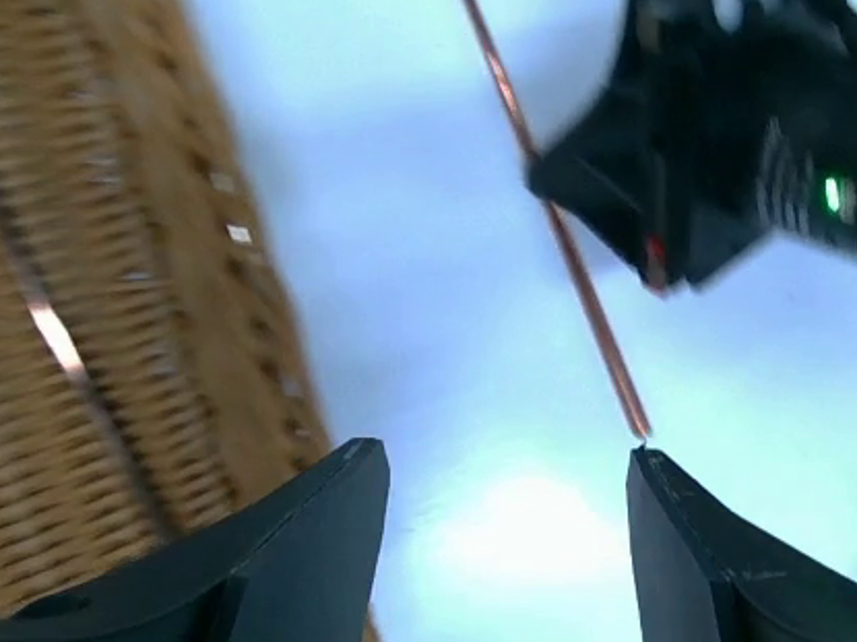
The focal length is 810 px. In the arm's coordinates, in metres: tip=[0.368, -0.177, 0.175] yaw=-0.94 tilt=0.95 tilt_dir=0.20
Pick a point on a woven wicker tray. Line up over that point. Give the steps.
Woven wicker tray: at (58, 283)
Where the gripper would land: (290, 397)
Gap right in the image ≈ -0.071 m
Gap up in the image ≈ 0.038 m
Image right, in the arm's axes = (cos(yaw), sin(yaw)) = (cos(-0.94), sin(-0.94)) = (0.590, -0.808)
Image up, in the arm's axes = (-sin(yaw), cos(yaw)) = (0.808, 0.590)
Move = gap right × image right + gap up × image up = -0.071 × (0.590, -0.808) + 0.038 × (0.808, 0.590) = (-0.011, 0.080) m
Target = tip + move = (0.368, -0.177) + (-0.011, 0.080) = (0.357, -0.097) m
Length of the move = √((-0.011)² + 0.080²) = 0.081 m
Lined up before the move (within 0.02 m)? 0.081 ≥ 0.02, so no
